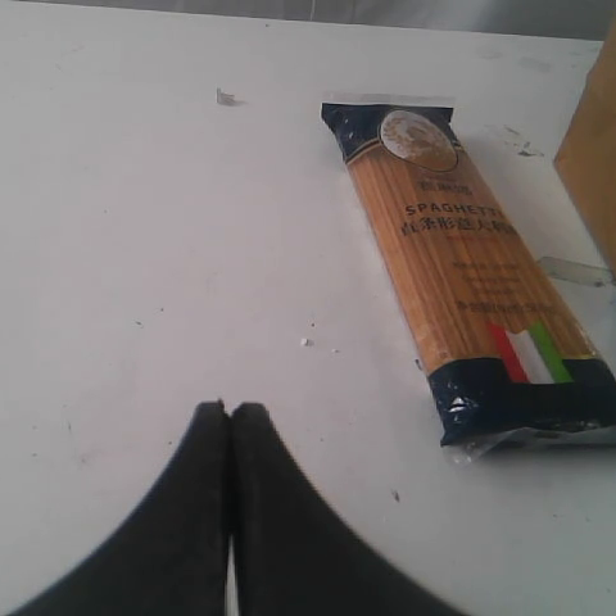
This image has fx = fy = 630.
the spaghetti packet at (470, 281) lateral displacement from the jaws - 13.6 centimetres right.
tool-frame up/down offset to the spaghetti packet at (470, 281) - 5.3 centimetres down.
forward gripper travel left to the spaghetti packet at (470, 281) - 22.9 centimetres.
